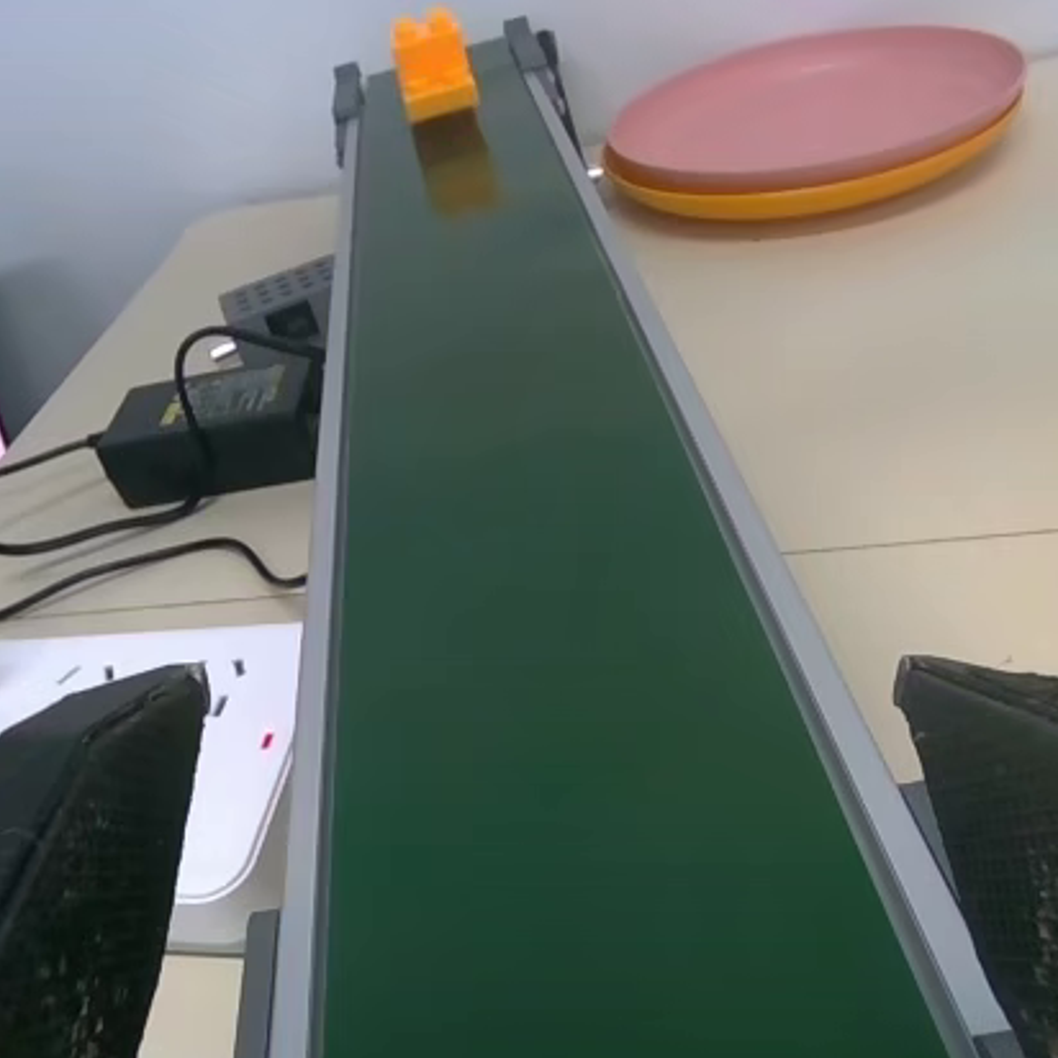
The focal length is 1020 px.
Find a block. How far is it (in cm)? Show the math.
Location: (435, 60)
Opposite edges: (398, 74), (465, 57)
Size in pixels = sqrt((465 - 398)^2 + (74 - 57)^2) = 69 px
Actual size: about 3.4 cm
Distance from the camera = focal length * actual size / size in pixels = 1020 * 3.4 / 69 = 50.3 cm
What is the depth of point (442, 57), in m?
0.49
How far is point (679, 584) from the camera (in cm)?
19.3
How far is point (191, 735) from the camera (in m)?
0.10
